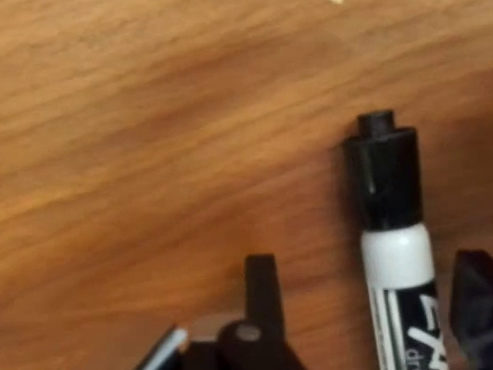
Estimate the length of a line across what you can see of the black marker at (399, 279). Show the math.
Real span ≈ 1.5 cm
Edges: (368, 284), (434, 275)
Span in pixels = √((434 − 368)² + (284 − 275)²) = 67 px
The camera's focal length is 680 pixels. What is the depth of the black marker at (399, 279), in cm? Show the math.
Distance = focal length × real span / span in pixels = 680 × 1.5 / 67 = 15.2 cm
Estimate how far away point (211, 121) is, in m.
0.171
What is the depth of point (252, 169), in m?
0.174
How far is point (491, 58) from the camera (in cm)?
16.9
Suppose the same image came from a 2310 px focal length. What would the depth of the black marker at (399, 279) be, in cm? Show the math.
Distance = focal length × real span / span in pixels = 2310 × 1.5 / 67 = 51.7 cm
